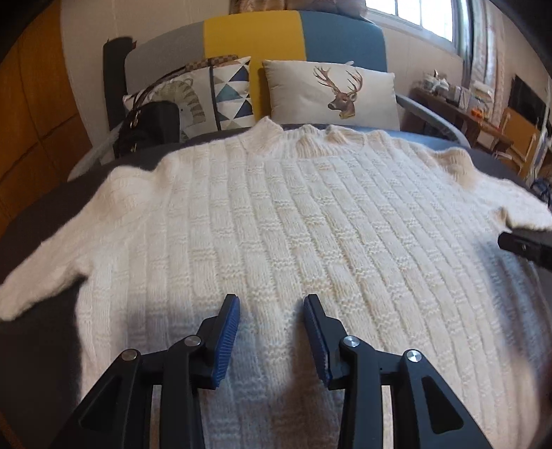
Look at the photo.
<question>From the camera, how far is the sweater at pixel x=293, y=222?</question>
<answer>Maybe 16.6 cm.</answer>
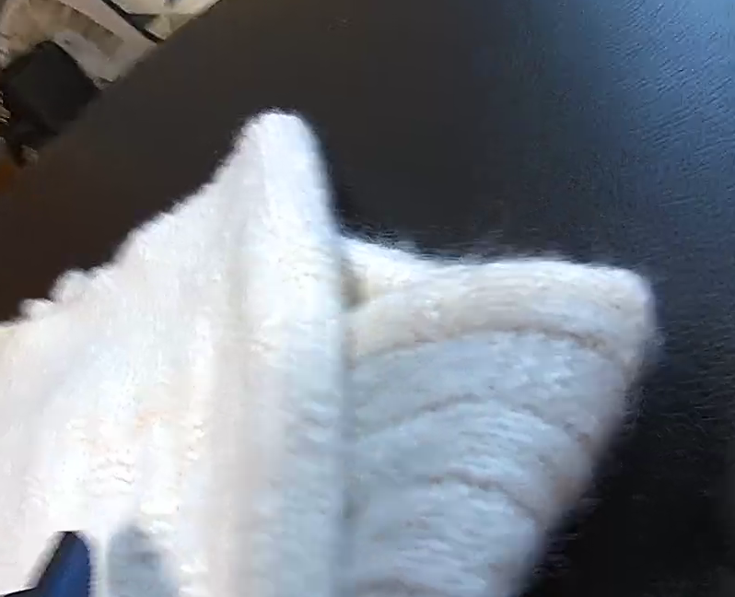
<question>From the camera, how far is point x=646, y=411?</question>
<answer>Maybe 12.2 cm.</answer>
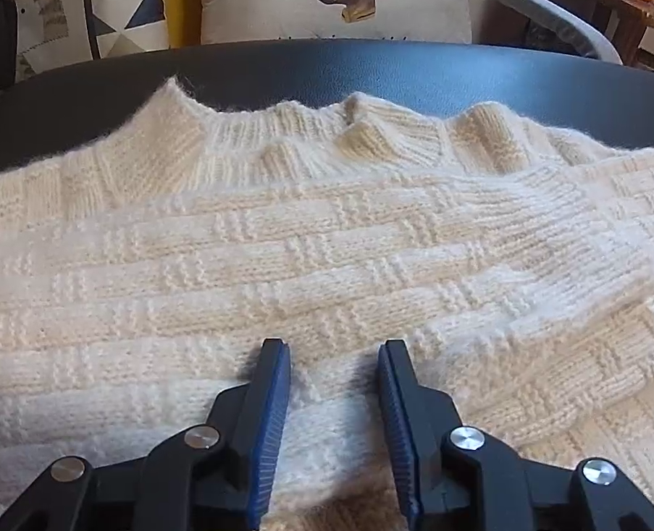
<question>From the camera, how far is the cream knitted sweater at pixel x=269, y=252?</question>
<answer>Maybe 14.1 cm.</answer>
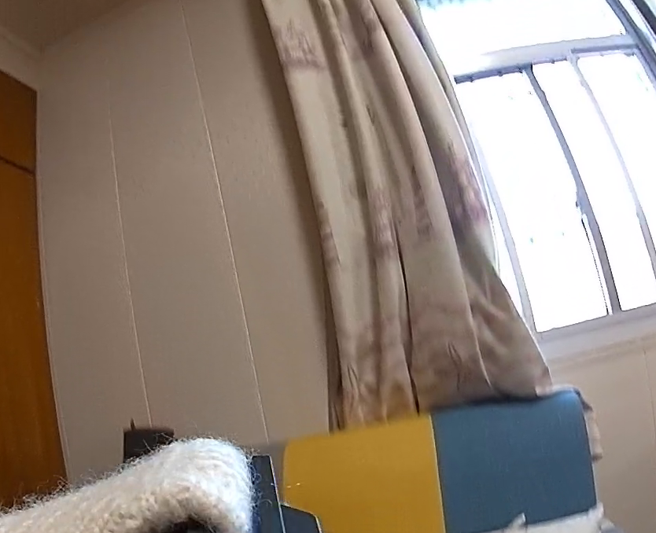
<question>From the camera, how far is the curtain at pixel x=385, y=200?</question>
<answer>Maybe 125.5 cm.</answer>
